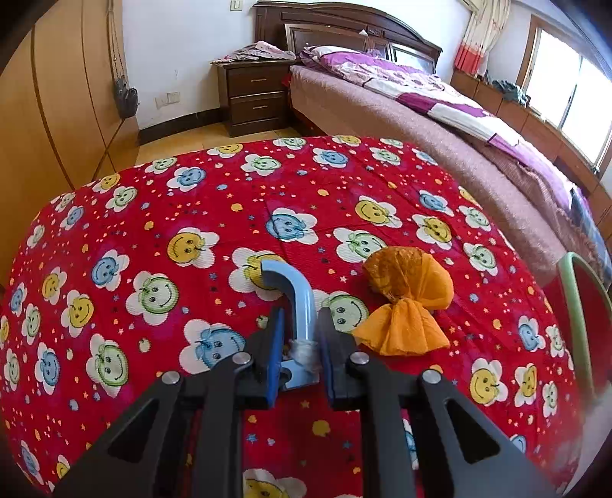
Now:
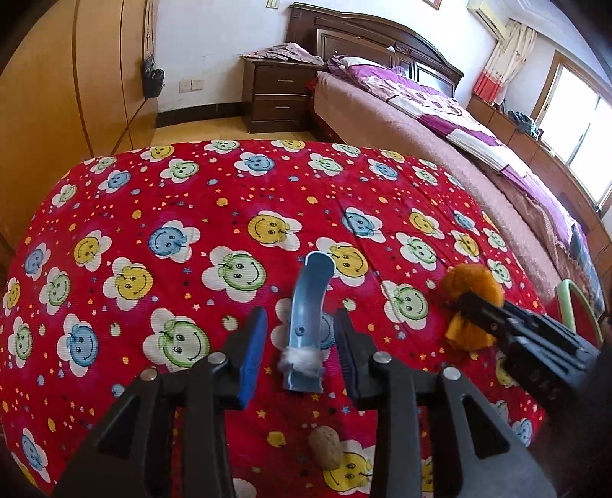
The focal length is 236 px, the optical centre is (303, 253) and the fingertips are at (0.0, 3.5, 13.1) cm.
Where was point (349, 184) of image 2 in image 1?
[283, 182]
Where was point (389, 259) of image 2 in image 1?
[319, 262]
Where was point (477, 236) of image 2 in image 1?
[449, 217]
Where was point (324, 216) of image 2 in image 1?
[247, 223]
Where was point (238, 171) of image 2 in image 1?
[169, 190]
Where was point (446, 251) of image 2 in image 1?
[403, 242]
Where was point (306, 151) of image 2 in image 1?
[242, 154]
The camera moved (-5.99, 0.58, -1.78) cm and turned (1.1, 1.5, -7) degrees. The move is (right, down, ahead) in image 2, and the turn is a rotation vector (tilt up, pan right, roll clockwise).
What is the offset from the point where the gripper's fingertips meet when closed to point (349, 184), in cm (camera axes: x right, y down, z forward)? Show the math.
In image 1: (283, 182)
Lens distortion: small
With the camera's turn undone = (283, 182) rotated by (-1.1, -1.5, 7) degrees = (285, 184)
Shift in x = 285 - 349 = -64 px
Pixels from centre = 285 - 303 = -18 px
Depth = (focal length × move right - pixels from centre × move ahead) / shift = (236 × (-5.99) - (-18) × (-1.78)) / (-64) = (-1413.64 - 32.04) / (-64) = -1445.68 / (-64) = 22.6 cm
Right of the camera ≈ 4.6 cm
Down from the camera ≈ -6.8 cm
From the fingertips = (right, down, depth) - fingertips = (4.6, -6.8, 22.6) - (0.0, 3.5, 13.1) = (4.6, -10.3, 9.5) cm
Is that point where the fingertips would close? no
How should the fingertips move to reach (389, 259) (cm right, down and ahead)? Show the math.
In image 1: (319, 262)
Lens distortion: small
With the camera's turn undone = (319, 262) rotated by (-1.1, -1.5, 7) degrees = (311, 268)
Shift in x = 311 - 389 = -78 px
Pixels from centre = 311 - 303 = 8 px
Depth = (focal length × move right - pixels from centre × move ahead) / shift = (236 × (-5.99) - 8 × (-1.78)) / (-78) = (-1413.64 - (-14.24)) / (-78) = -1399.4 / (-78) = 17.9 cm
Right of the camera ≈ 6.9 cm
Down from the camera ≈ 0.5 cm
From the fingertips = (right, down, depth) - fingertips = (6.9, 0.5, 17.9) - (0.0, 3.5, 13.1) = (6.9, -3.0, 4.8) cm
Is that point where the fingertips would close? no
